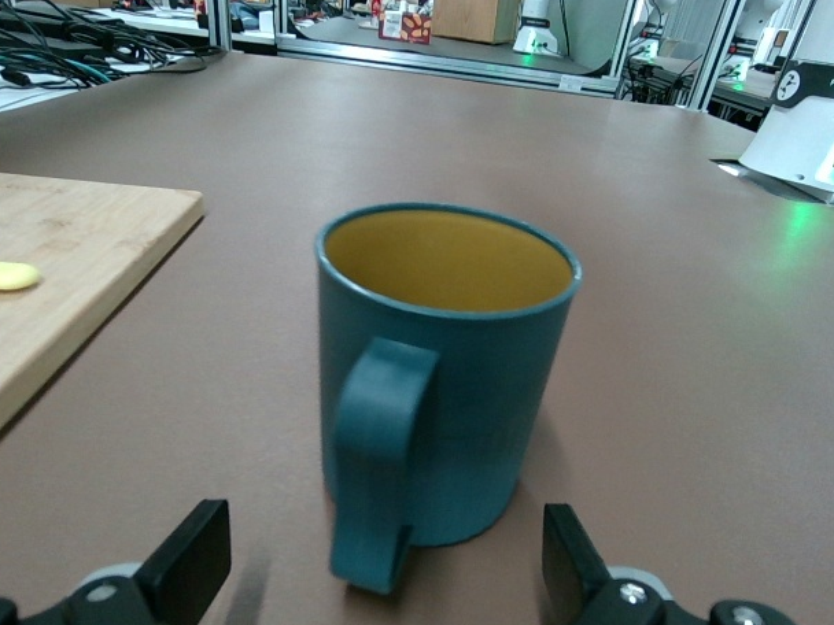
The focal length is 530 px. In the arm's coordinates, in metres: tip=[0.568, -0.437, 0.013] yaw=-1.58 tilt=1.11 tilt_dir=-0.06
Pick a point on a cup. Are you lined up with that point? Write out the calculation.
Cup: at (401, 400)
Spot straight below the gripper: (389, 512)
Error right in the picture ≈ -0.001 m
Error up in the picture ≈ -0.013 m, ignoring height (the point only appears above the landing spot because of the viewpoint)
Picture right, in the arm's axes = (cos(yaw), sin(yaw)) = (cos(-1.58), sin(-1.58)) = (-0.009, -1.000)
Picture up, in the arm's axes = (-sin(yaw), cos(yaw)) = (1.000, -0.009)
Move = error right × picture right + error up × picture up = -0.001 × (-0.009, -1.000) + (-0.013) × (1.000, -0.009) = (-0.013, 0.001) m
Target = tip + move = (0.568, -0.437) + (-0.013, 0.001) = (0.555, -0.436) m
Length of the move = √((-0.013)² + 0.001²) = 0.013 m
Lined up (within 0.02 m)? 0.013 < 0.02, so yes
